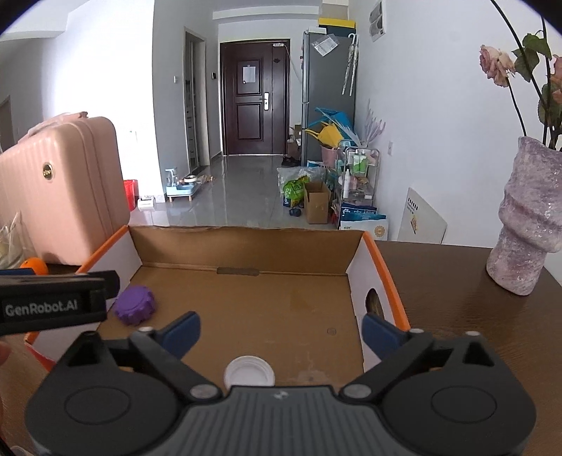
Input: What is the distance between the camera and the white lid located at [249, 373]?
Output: Approximately 8.7 in.
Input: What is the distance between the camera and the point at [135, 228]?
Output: Approximately 12.7 in.
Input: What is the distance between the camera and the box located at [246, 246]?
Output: Approximately 12.9 in.
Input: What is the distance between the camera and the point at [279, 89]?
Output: Approximately 146.5 in.
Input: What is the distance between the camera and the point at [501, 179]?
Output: Approximately 21.2 in.
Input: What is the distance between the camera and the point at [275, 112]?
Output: Approximately 155.4 in.
